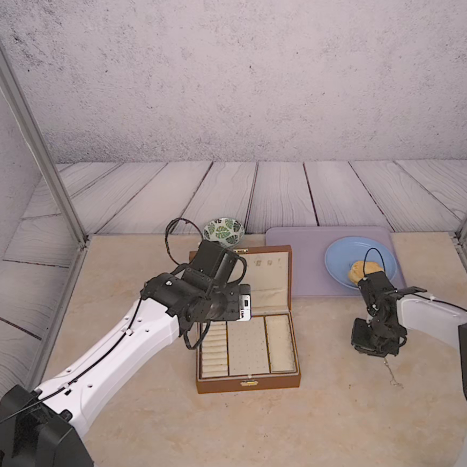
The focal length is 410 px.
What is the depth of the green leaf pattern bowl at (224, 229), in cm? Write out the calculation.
Physical size: about 11.7 cm
Endpoints: (206, 222), (242, 236)
Size in the image = sqrt((242 - 206)^2 + (236 - 222)^2) = 39 px
Distance = focal length * physical size / size in the image = 410 * 11.7 / 39 = 123.0 cm
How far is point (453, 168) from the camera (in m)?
1.09
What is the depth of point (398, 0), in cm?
80.2
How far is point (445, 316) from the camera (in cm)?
60.8
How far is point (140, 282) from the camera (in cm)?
113.3
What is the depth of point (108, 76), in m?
0.91
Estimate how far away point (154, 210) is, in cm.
120.4
